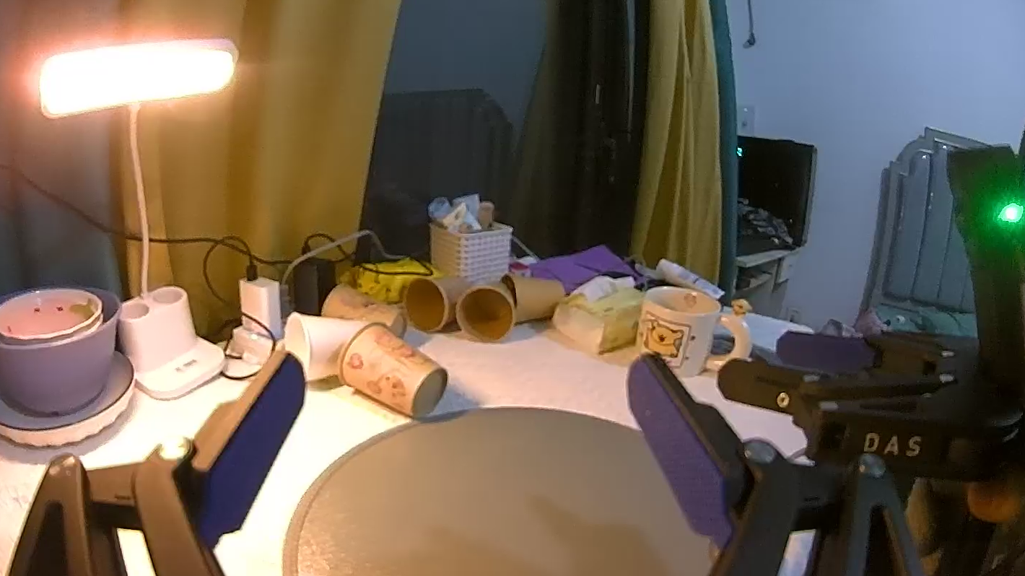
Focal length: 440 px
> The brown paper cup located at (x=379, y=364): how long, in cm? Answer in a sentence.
The actual length of the brown paper cup located at (x=379, y=364) is close to 9.7 cm.
